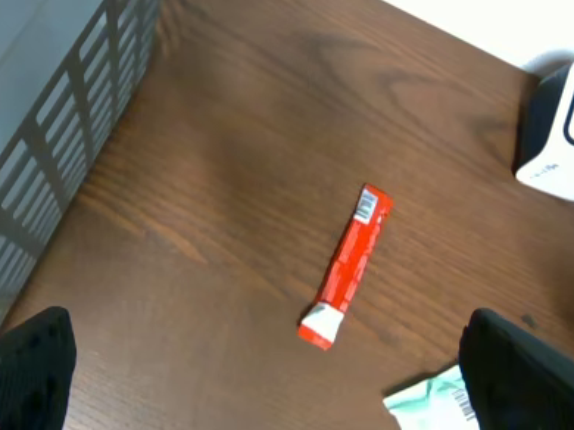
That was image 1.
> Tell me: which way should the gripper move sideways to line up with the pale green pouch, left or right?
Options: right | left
right
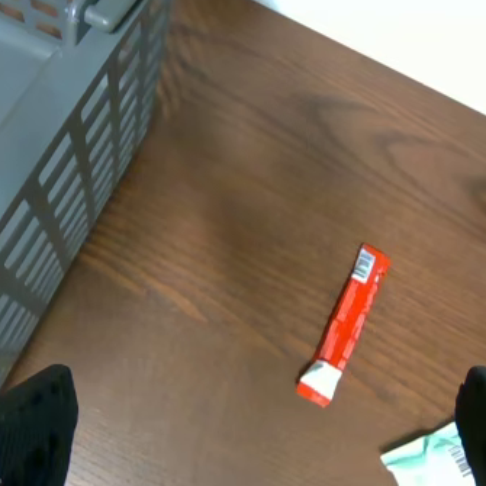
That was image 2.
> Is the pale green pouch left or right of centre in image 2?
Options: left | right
right
